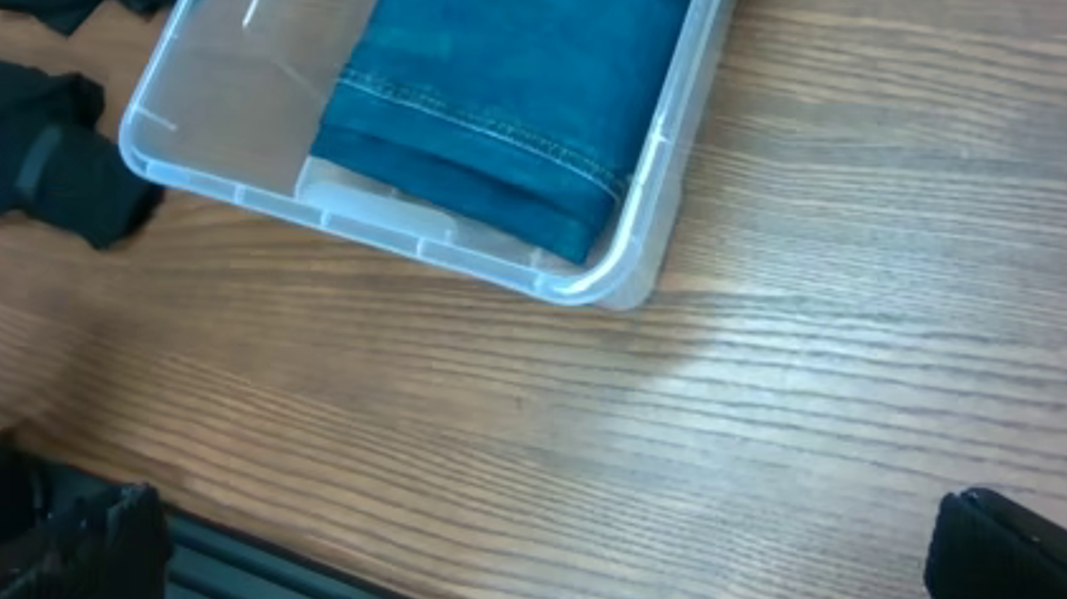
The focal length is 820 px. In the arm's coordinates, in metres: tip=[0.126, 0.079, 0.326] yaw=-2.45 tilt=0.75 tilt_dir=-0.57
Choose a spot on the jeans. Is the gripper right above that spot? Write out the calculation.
Jeans: pixel (489, 112)
Spot straight below the gripper: (730, 480)
Offset right in the image ≈ -0.114 m
Offset up in the image ≈ 0.189 m
Image right, in the arm's axes = (cos(yaw), sin(yaw)) = (cos(-2.45), sin(-2.45)) = (-0.770, -0.638)
Image up, in the arm's axes = (-sin(yaw), cos(yaw)) = (0.638, -0.770)
Move = offset right * image right + offset up * image up = -0.114 * (-0.770, -0.638) + 0.189 * (0.638, -0.770) = (0.208, -0.073) m
Goal = tip + move = (0.126, 0.079) + (0.208, -0.073) = (0.334, 0.006) m
Length of the move = sqrt(0.208^2 + (-0.073)^2) = 0.220 m
Lined up (within 0.02 m)? 0.220 >= 0.02, so no
